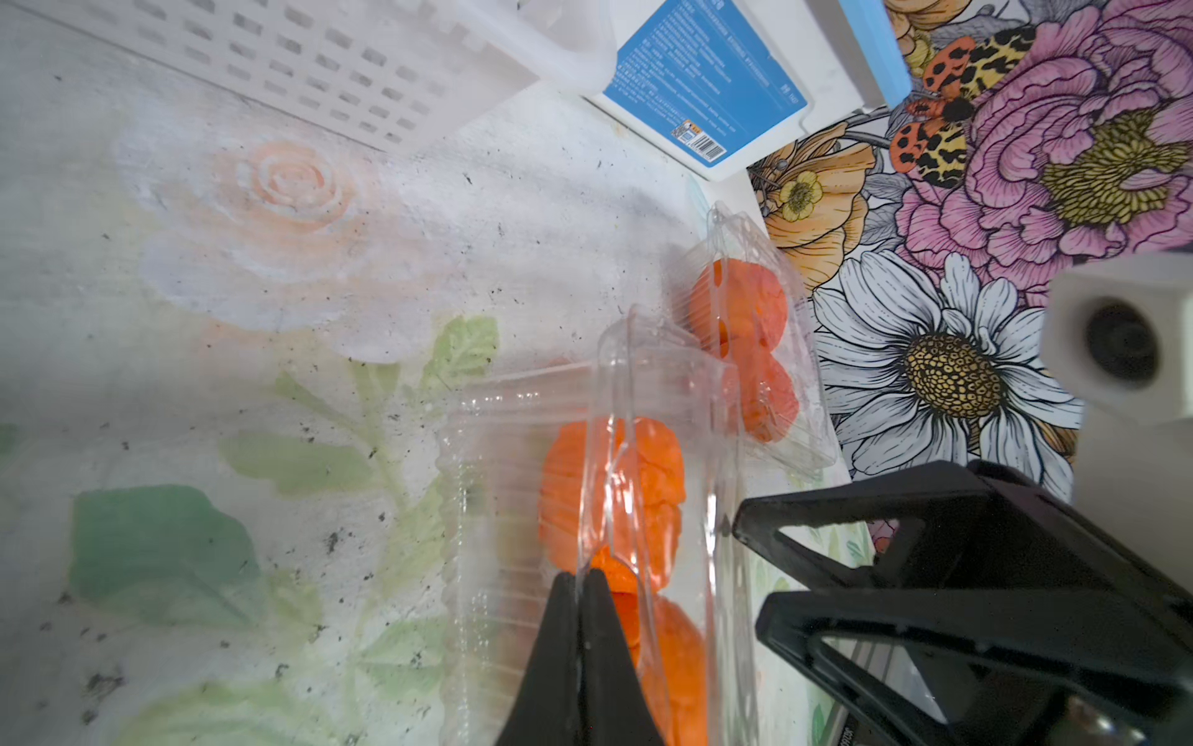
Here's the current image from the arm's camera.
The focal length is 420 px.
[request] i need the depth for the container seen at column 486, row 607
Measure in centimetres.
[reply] It's roughly 16.8cm from the lens.
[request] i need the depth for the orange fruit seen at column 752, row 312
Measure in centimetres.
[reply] It's roughly 29.2cm from the lens.
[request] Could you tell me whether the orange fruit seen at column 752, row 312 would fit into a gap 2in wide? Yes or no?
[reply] no
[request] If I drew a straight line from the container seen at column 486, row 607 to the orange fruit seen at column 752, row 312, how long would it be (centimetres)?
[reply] Just about 23.5cm.
